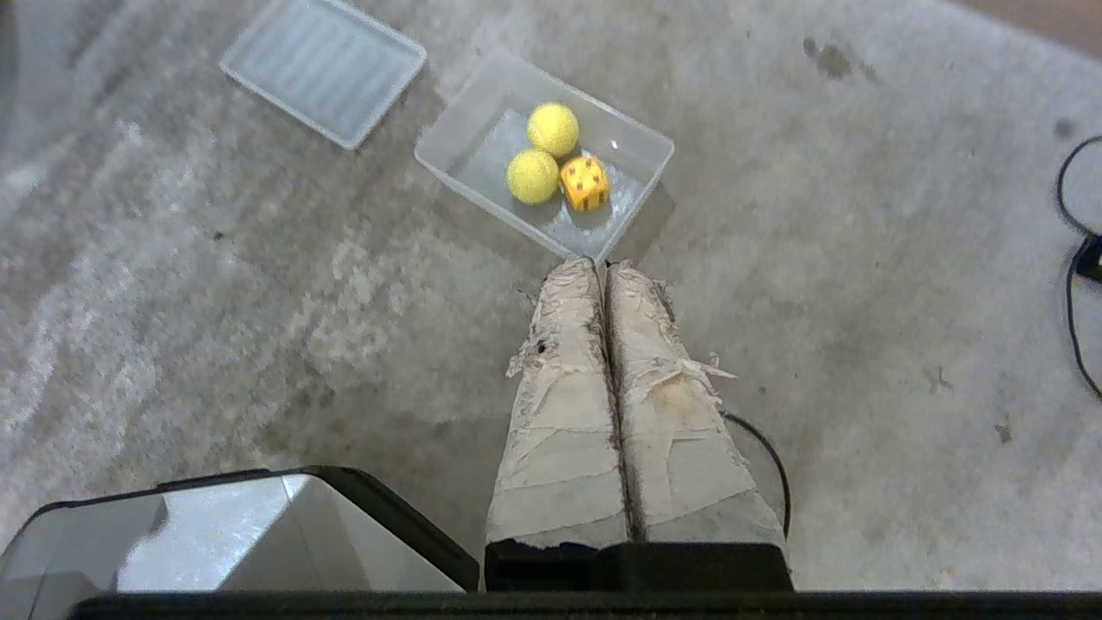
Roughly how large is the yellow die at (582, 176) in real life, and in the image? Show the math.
Real size ≈ 6.6 cm
Opposite edges: (574, 159), (596, 208)
Size in the image = √((596 - 574)² + (208 - 159)²) = 54 px
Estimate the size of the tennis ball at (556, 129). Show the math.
Real size ≈ 6.6 cm
Opposite edges: (530, 116), (577, 140)
Size in the image = √((577 - 530)² + (140 - 116)²) = 53 px
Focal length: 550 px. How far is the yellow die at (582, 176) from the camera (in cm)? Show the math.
Distance from the camera = focal length · real size / size in the image = 550 · 6.6 / 54 = 67.2 cm
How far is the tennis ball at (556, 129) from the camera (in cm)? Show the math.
Distance from the camera = focal length · real size / size in the image = 550 · 6.6 / 53 = 68.5 cm
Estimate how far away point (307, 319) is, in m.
0.727
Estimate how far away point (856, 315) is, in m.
0.656
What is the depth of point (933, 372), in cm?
63.8
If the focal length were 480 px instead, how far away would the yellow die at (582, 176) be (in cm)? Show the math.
Distance from the camera = focal length · real size / size in the image = 480 · 6.6 / 54 = 58.7 cm
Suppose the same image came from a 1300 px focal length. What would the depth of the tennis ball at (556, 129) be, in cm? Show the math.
Distance from the camera = focal length · real size / size in the image = 1300 · 6.6 / 53 = 161.9 cm
